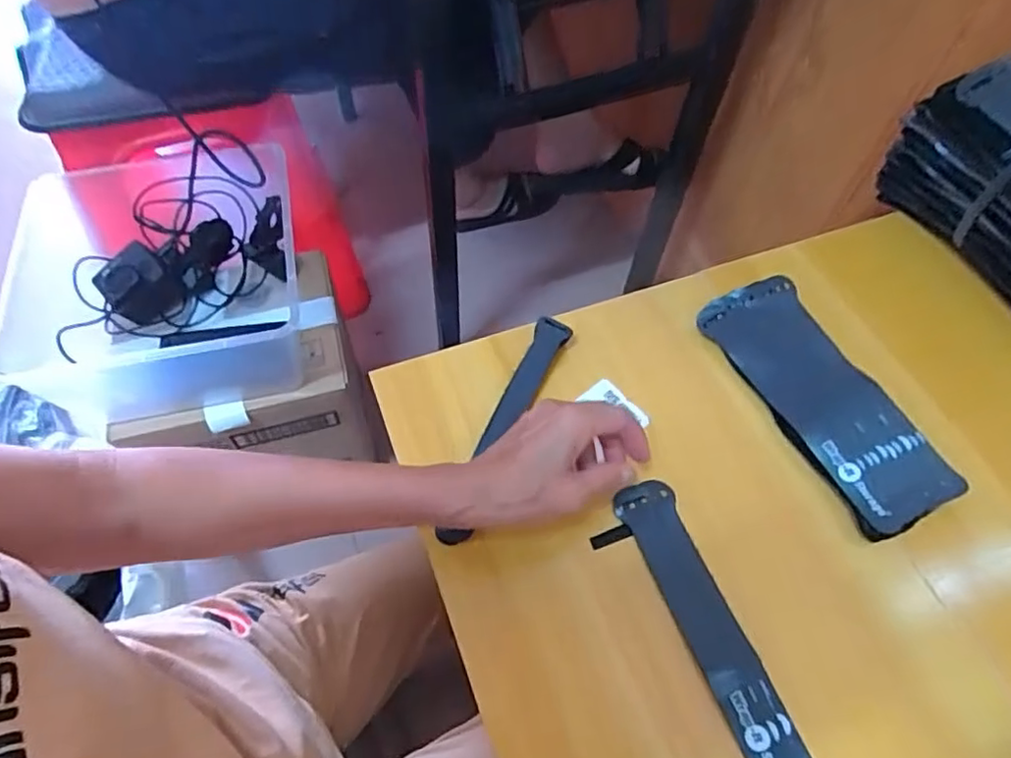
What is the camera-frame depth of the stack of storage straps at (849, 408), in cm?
45.8
